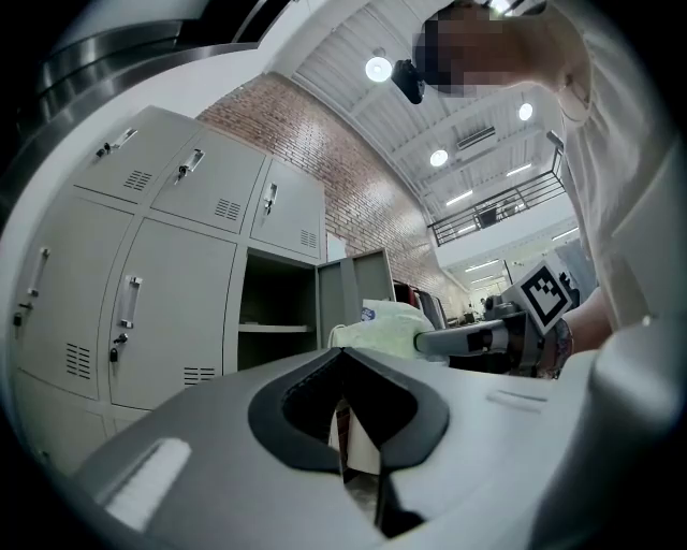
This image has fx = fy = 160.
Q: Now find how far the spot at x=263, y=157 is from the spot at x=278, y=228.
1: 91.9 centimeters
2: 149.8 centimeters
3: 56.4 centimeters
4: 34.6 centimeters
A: 4
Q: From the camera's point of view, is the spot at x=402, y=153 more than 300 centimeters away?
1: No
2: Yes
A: 2
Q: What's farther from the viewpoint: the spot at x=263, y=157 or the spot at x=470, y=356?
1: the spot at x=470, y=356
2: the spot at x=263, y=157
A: 2
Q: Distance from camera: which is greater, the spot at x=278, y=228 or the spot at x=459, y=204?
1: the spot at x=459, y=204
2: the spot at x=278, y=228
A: 1
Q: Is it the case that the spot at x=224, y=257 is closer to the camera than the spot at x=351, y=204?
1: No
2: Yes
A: 2
